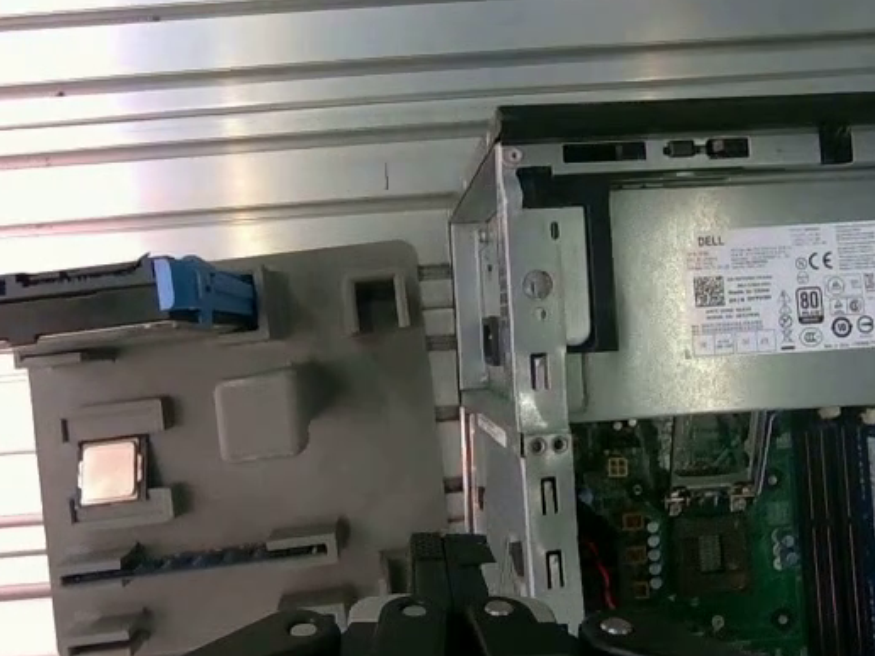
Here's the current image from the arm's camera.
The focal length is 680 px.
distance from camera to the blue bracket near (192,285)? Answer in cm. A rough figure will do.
22 centimetres
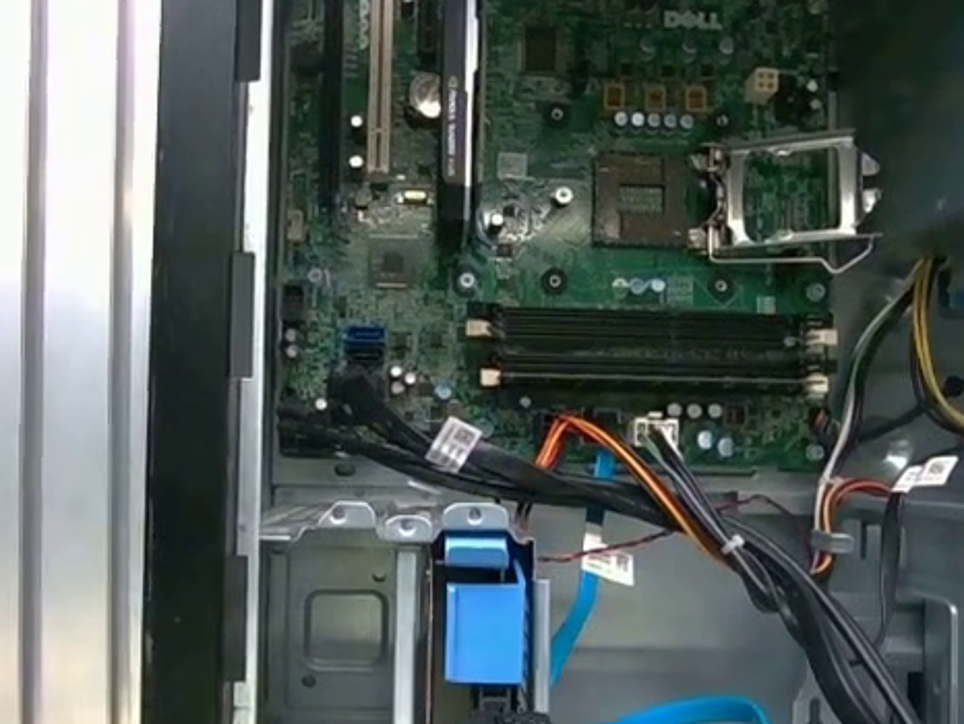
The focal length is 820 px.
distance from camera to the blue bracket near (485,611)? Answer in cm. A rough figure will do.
22 centimetres
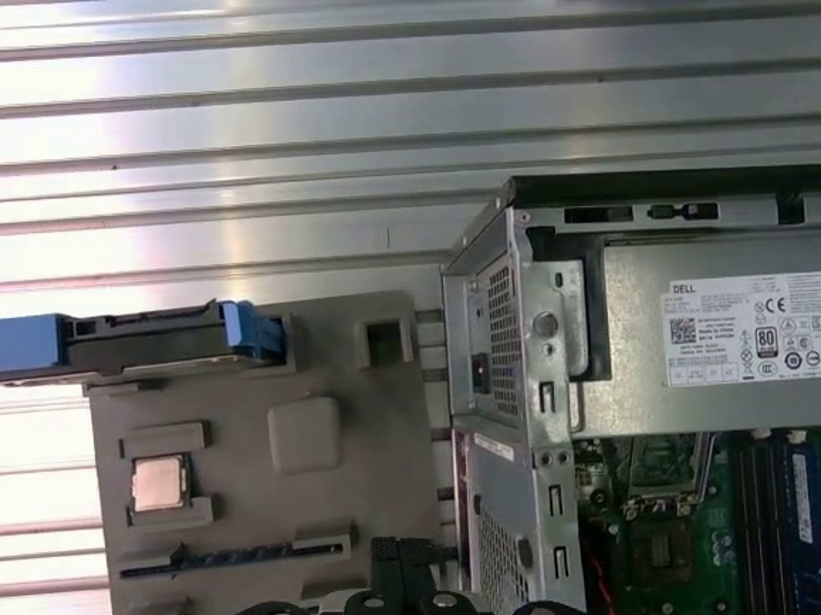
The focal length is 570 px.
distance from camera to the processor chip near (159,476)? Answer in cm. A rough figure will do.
36 centimetres
